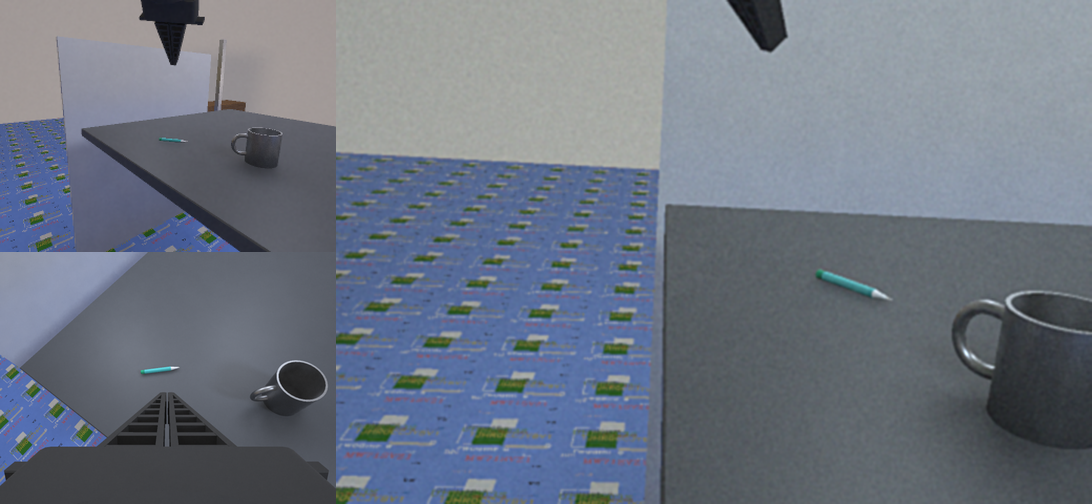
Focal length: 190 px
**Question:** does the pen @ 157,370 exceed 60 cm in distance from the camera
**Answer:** nope

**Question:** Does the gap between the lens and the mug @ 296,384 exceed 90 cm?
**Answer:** nope

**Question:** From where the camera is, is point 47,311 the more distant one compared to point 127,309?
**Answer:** yep

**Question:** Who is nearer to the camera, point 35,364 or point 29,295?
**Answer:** point 35,364

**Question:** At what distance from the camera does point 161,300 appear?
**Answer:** ~55.1 cm

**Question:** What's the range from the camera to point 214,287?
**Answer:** ~55.3 cm

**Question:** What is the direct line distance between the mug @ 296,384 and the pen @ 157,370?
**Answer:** ~28.2 cm

